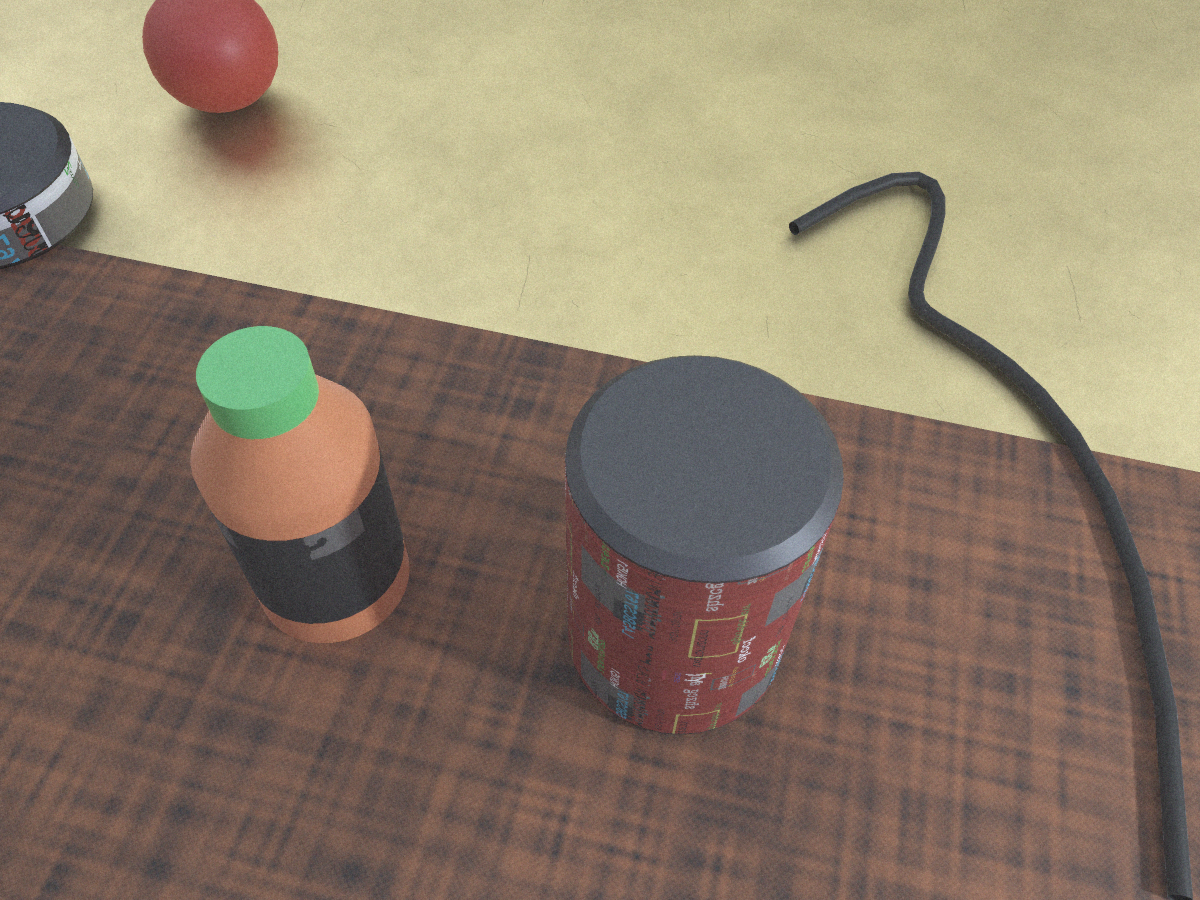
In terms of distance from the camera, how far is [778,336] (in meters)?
0.442

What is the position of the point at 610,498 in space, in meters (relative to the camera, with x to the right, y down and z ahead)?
(0.003, 0.012, 0.257)

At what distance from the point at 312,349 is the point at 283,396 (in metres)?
0.170

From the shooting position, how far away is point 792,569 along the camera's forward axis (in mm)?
256

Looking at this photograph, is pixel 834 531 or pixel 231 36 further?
pixel 231 36

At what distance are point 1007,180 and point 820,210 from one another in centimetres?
10.6

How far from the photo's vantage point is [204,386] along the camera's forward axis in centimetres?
27.0

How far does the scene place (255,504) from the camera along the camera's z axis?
0.935 feet

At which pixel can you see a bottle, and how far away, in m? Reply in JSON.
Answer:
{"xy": [298, 487], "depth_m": 0.285}

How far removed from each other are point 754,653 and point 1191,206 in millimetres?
369

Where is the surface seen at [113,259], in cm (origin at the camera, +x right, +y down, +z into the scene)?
(-22.2, -8.7, 46.2)

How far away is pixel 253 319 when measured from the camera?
0.441 metres

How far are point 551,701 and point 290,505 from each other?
113 millimetres

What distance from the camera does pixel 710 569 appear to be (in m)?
0.247

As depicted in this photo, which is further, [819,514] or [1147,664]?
[1147,664]

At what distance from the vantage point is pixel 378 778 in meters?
0.323

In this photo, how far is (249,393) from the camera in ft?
0.882
